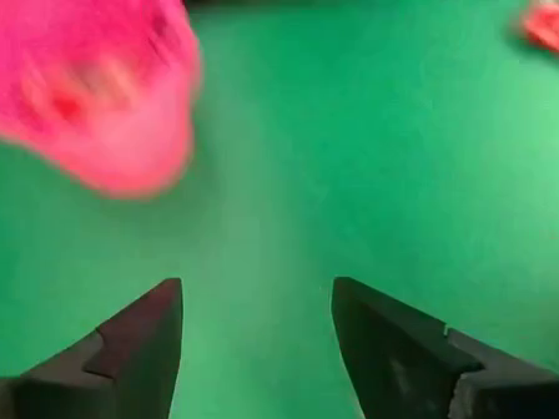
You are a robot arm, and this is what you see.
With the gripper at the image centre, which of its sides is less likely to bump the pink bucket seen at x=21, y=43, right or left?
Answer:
right
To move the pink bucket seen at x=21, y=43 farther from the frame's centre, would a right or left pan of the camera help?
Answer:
right
